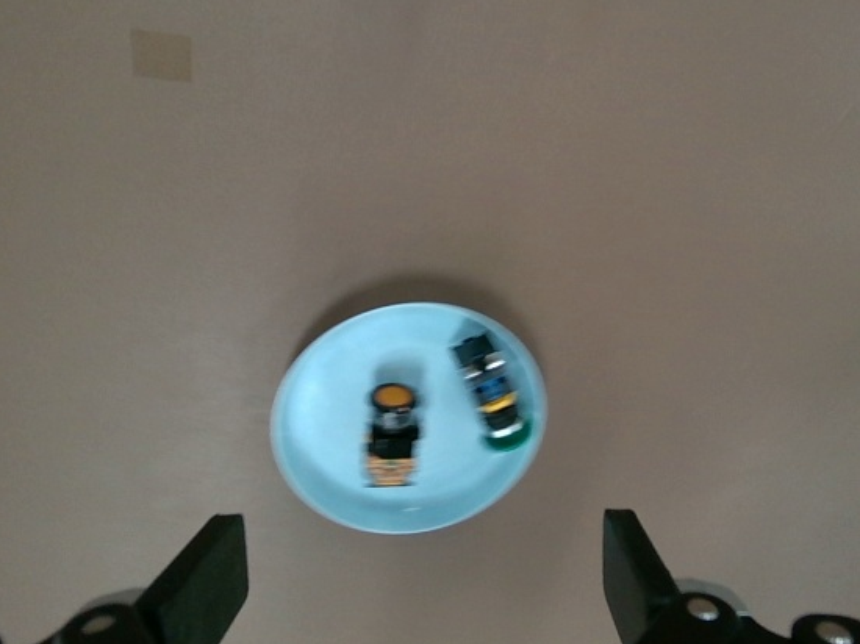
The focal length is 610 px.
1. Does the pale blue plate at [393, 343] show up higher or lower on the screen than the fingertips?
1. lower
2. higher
2
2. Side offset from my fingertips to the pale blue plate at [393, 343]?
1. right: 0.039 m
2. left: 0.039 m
2
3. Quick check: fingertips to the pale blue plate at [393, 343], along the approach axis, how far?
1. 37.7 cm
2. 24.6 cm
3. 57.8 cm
2
